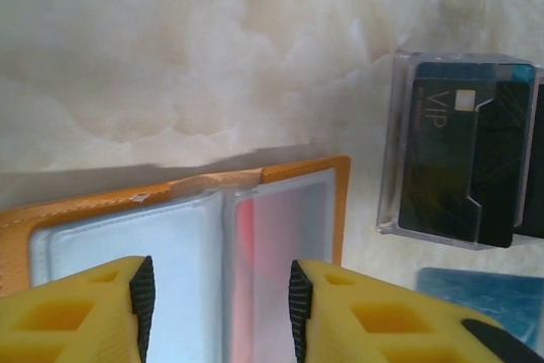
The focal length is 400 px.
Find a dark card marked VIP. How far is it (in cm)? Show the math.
Location: (455, 148)
Opposite edges: (456, 238), (473, 78)
Apparent size = sqrt((473 - 456)**2 + (238 - 78)**2) = 161 px
Actual size ~ 8.5 cm
Depth = focal length * actual size / apparent size = 400 * 8.5 / 161 = 21.1 cm
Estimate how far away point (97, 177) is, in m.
0.13
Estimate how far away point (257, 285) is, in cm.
15.9
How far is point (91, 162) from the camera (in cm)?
12.7
